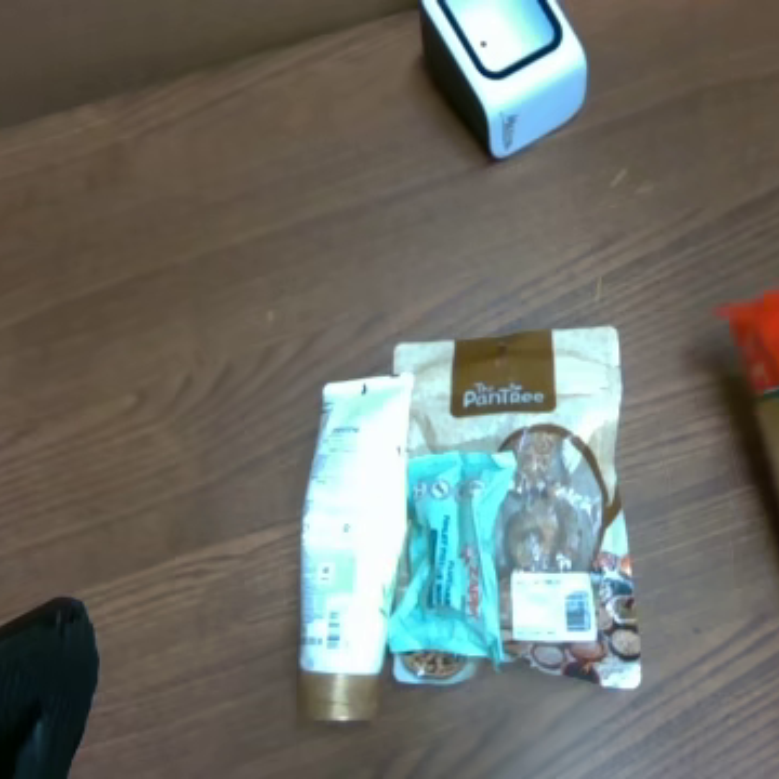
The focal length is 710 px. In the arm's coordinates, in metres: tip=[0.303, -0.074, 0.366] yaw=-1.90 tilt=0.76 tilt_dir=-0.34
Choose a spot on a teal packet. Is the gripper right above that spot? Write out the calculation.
Teal packet: pixel (444, 619)
Spot straight below the gripper: (443, 620)
Offset right in the picture ~ 0.001 m
Offset up in the picture ~ 0.000 m
Picture right, in the arm's axes = (cos(yaw), sin(yaw)) = (cos(-1.90), sin(-1.90)) = (-0.323, -0.946)
Picture up, in the arm's axes = (-sin(yaw), cos(yaw)) = (0.946, -0.323)
Move = offset right * picture right + offset up * picture up = 0.001 * (-0.323, -0.946) + 0.000 * (0.946, -0.323) = (0.000, -0.001) m
Target = tip + move = (0.303, -0.074) + (0.000, -0.001) = (0.303, -0.075) m
Distance to move = sqrt(0.000**2 + (-0.001)**2) = 0.001 m
Lined up (within 0.02 m)? 0.001 < 0.02, so yes
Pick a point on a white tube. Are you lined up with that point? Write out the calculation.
White tube: pixel (353, 507)
Spot straight below the gripper: (443, 620)
Offset right in the picture ~ -0.057 m
Offset up in the picture ~ 0.068 m
Picture right, in the arm's axes = (cos(yaw), sin(yaw)) = (cos(-1.90), sin(-1.90)) = (-0.323, -0.946)
Picture up, in the arm's axes = (-sin(yaw), cos(yaw)) = (0.946, -0.323)
Move = offset right * picture right + offset up * picture up = -0.057 * (-0.323, -0.946) + 0.068 * (0.946, -0.323) = (0.083, 0.032) m
Target = tip + move = (0.303, -0.074) + (0.083, 0.032) = (0.386, -0.042) m
Distance to move = sqrt(0.083**2 + 0.032**2) = 0.089 m
Lined up (within 0.02 m)? 0.089 >= 0.02, so no
